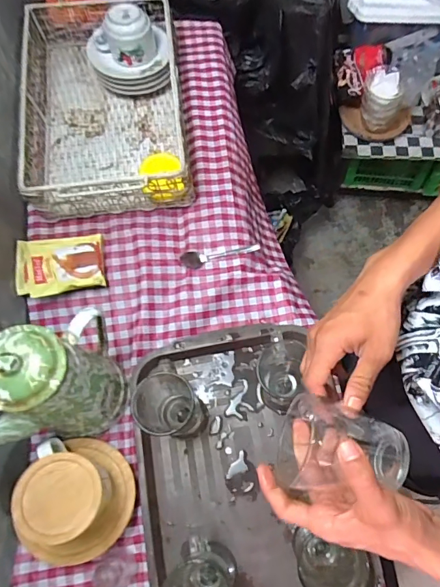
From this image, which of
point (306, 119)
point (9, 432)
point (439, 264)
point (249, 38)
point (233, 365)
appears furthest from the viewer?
point (306, 119)

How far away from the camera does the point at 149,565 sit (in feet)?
1.73

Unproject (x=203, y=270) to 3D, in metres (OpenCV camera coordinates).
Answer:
(-0.022, -0.035, 0.676)

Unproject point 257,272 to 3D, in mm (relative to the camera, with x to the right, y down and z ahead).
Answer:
(66, -33, 681)

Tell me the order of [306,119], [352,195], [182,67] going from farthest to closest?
[352,195], [306,119], [182,67]

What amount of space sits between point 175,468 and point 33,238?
426mm

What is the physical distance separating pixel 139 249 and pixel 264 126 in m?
0.64

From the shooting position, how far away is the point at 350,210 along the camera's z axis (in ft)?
5.05

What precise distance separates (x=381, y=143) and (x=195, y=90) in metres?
0.62

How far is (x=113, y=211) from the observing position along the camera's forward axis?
719mm

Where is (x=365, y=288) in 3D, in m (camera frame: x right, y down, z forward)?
(0.131, -0.003, 0.350)

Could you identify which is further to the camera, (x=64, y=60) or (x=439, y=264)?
(x=64, y=60)

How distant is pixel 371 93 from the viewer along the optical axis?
1.10 m

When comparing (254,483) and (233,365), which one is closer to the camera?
(254,483)

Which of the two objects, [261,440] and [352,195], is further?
[352,195]

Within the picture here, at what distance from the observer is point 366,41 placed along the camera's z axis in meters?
1.15

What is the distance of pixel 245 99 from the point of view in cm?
105.1

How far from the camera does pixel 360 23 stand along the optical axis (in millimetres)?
1120

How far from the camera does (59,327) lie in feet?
2.21

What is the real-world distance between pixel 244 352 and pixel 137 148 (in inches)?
16.10

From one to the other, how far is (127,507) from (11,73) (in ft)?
2.30

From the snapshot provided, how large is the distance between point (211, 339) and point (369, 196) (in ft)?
3.87

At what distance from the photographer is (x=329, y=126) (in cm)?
126.4
